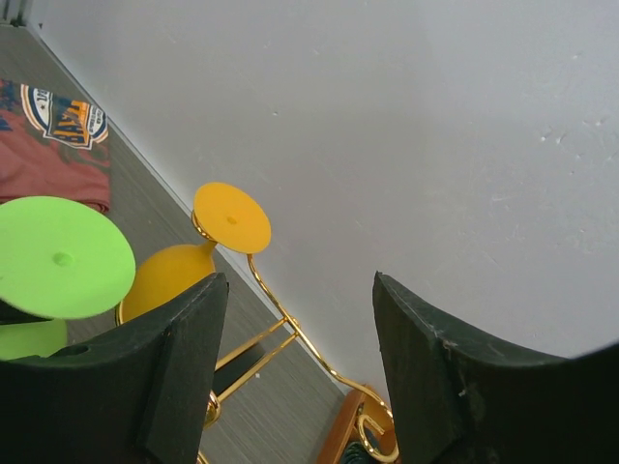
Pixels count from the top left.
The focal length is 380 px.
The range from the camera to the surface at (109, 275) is 8.2 in.
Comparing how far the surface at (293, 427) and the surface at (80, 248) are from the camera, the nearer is the surface at (80, 248).
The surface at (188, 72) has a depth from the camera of 22.9 in.
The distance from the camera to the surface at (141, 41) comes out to 23.6 in.
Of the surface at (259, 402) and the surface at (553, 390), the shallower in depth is the surface at (553, 390).
